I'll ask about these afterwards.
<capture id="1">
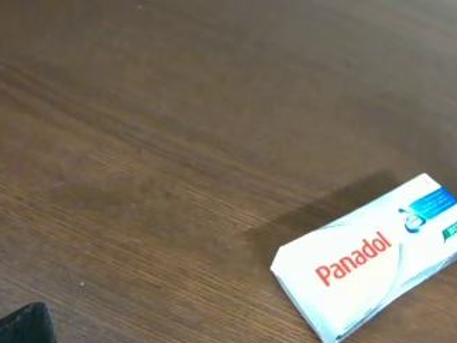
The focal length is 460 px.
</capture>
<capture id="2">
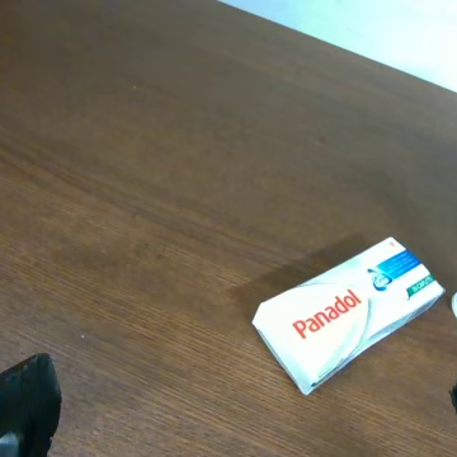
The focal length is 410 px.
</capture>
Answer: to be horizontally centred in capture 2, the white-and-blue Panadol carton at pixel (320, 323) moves left.
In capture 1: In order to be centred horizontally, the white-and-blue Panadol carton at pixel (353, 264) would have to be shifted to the left.
